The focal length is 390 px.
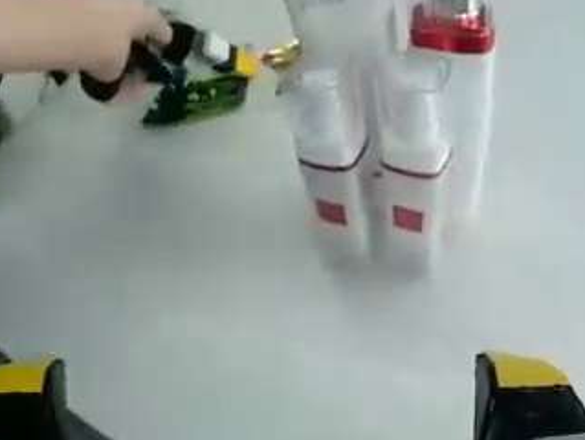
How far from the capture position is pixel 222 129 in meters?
0.350

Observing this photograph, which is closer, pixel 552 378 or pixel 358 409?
pixel 552 378

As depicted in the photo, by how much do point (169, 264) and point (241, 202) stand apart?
0.069 metres

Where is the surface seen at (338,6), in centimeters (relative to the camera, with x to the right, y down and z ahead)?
(2.2, -9.5, 15.4)

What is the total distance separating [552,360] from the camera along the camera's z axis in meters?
0.159

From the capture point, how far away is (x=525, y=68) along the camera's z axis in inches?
12.34

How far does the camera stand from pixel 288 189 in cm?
28.0

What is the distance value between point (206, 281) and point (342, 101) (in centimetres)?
14.9

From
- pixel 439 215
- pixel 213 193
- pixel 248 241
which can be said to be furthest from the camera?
pixel 213 193

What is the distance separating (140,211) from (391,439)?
250 millimetres

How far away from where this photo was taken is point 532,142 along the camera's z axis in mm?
253

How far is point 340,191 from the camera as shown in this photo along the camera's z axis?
0.573 ft

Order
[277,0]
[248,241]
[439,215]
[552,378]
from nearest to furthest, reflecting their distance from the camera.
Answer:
[552,378]
[439,215]
[248,241]
[277,0]

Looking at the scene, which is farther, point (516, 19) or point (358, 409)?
point (516, 19)

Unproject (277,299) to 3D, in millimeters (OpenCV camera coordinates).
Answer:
(-8, 47, 224)

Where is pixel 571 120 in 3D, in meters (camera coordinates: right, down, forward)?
(0.236, -0.078, 0.258)

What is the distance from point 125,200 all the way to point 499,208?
0.966 feet

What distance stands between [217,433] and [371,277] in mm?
121

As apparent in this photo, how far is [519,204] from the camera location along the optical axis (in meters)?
0.224

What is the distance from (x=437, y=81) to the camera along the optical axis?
0.410ft

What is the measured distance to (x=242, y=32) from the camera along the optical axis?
0.507 meters

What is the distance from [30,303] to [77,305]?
5.8 cm

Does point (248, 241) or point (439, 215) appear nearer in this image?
point (439, 215)
